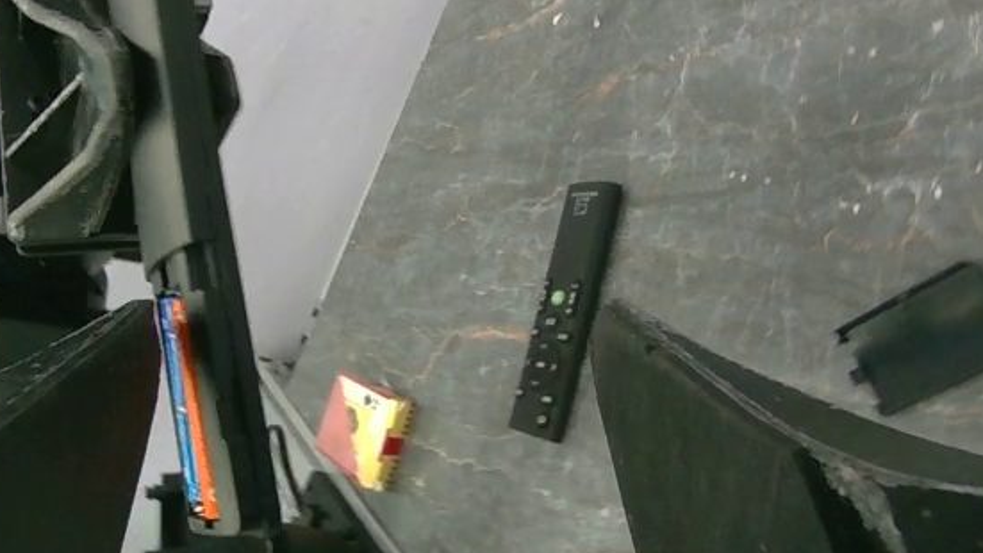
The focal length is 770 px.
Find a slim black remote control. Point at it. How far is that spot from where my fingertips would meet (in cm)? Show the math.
Where the fingertips would meet: at (375, 314), depth: about 15.0 cm
Slim black remote control: at (594, 198), depth: about 44.7 cm
Ahead = object depth - fingertip depth = 44.7 - 15.0 = 29.7 cm
Right of the fingertips: about 12.4 cm
Down from the fingertips: about -3.3 cm
Straight-line distance = sqrt(ahead^2 + right^2 + down^2) = sqrt(29.7^2 + 12.4^2 + (-3.3)^2) = 32.4 cm
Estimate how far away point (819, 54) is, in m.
0.369
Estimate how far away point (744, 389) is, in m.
0.097
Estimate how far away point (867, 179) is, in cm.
32.8
